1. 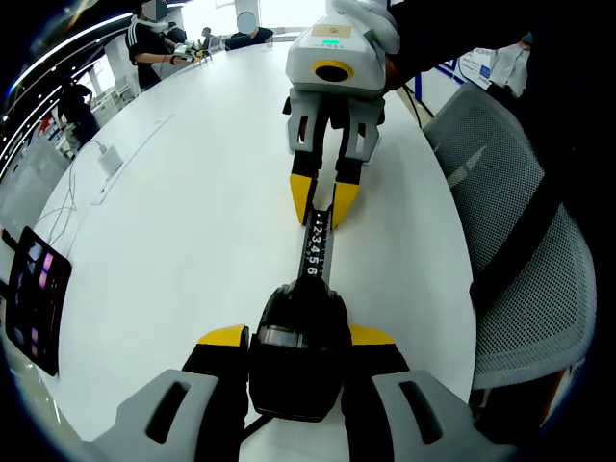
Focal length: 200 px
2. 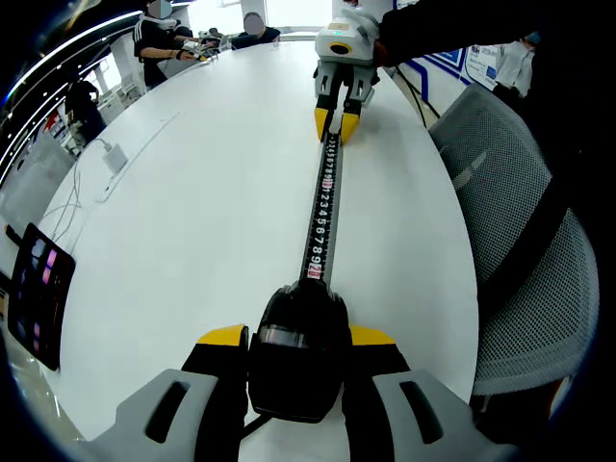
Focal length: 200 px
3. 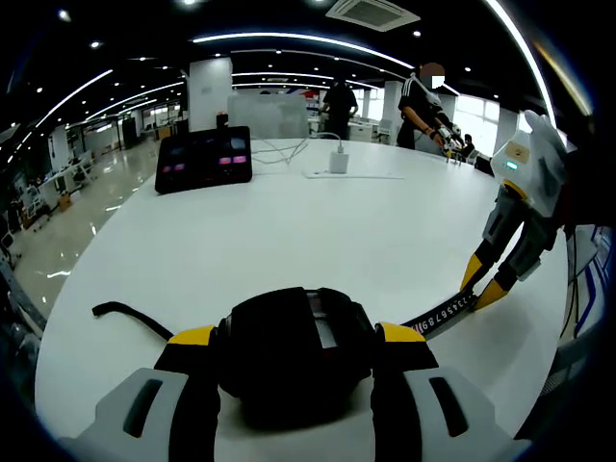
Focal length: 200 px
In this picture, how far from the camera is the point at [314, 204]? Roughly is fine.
36 centimeters
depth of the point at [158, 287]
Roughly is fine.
18 centimeters
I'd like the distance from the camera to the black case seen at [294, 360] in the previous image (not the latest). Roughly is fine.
8 centimeters
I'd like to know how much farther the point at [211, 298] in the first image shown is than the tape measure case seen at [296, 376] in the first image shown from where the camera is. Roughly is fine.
10 centimeters
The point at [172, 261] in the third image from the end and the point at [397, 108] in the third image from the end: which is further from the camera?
the point at [397, 108] in the third image from the end
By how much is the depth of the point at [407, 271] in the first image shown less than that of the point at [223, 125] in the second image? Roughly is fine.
14 centimeters
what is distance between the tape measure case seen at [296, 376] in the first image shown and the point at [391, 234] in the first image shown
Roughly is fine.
18 centimeters
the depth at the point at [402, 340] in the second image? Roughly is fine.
15 centimeters
